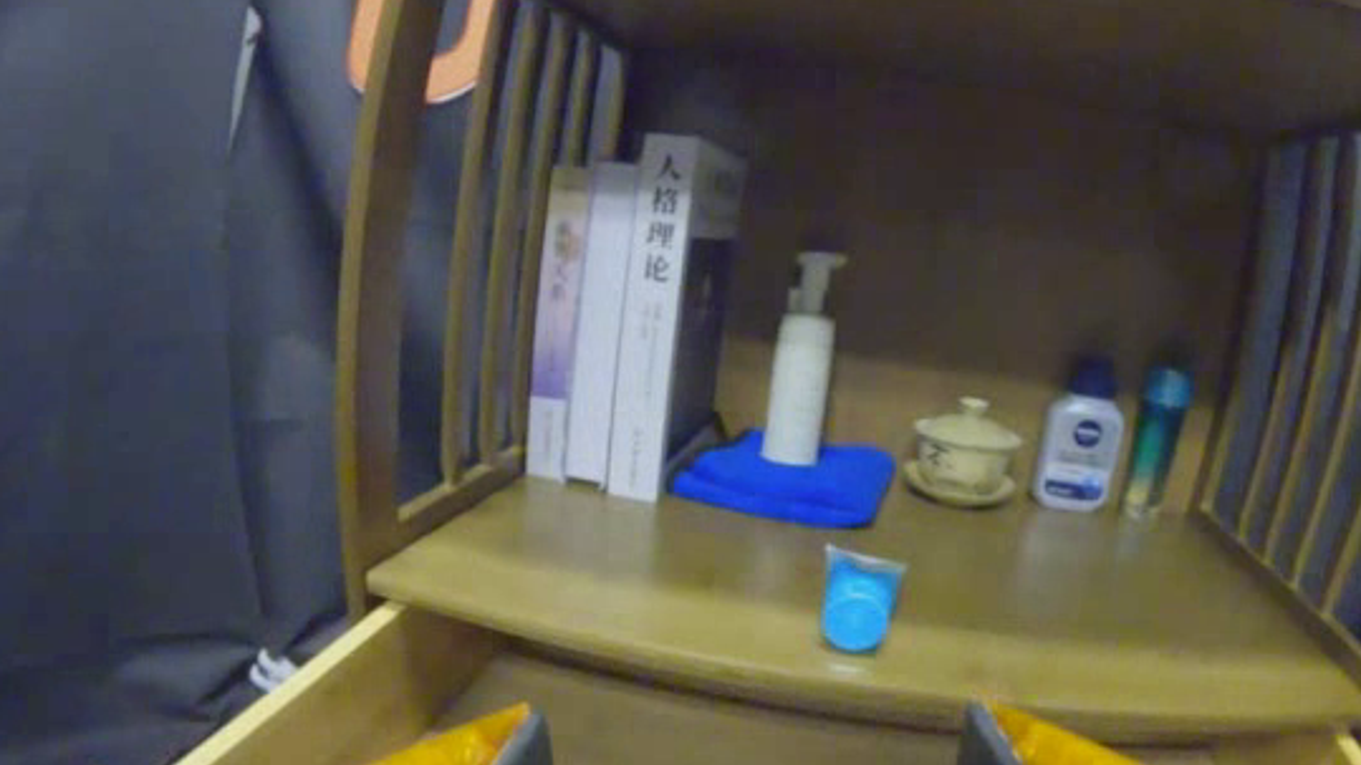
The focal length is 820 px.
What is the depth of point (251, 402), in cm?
102.6
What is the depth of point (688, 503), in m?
0.55
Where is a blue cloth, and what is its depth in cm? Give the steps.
Location: (816, 496)
Opposite edges: (690, 466), (885, 492)
Span in pixels = sqrt((885 - 690)^2 + (492 - 466)^2) = 197 px
Physical span: about 13.9 cm
Distance from the camera = focal length * physical span / span in pixels = 820 * 13.9 / 197 = 57.9 cm
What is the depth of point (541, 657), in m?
0.49
